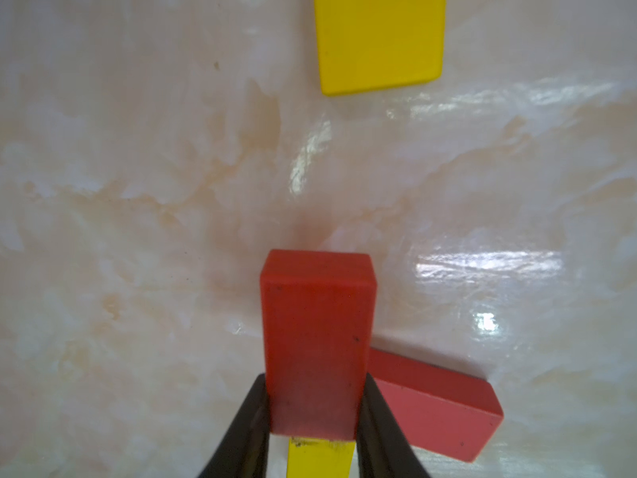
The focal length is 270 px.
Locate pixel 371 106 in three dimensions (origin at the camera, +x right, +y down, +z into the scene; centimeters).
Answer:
(1.6, -3.9, 8.2)

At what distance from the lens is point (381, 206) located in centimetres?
9.4

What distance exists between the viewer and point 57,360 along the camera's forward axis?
0.497 ft

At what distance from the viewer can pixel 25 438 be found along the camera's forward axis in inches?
7.58

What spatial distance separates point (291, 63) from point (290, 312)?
69 millimetres

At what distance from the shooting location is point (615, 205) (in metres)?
0.085

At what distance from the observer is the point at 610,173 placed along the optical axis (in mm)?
82

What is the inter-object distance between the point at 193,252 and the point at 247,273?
0.079 feet

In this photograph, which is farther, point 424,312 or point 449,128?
point 424,312

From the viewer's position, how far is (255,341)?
0.124 m

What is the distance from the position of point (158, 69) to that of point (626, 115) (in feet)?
0.463

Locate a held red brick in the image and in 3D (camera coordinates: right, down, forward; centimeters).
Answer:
(316, 327), at (-0.1, 2.2, 7.2)

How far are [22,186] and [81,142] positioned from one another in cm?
4.0

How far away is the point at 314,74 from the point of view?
8.1 cm

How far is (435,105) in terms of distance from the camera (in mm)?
81

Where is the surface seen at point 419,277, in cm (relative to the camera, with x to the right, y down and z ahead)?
(3.8, 1.4, 10.2)
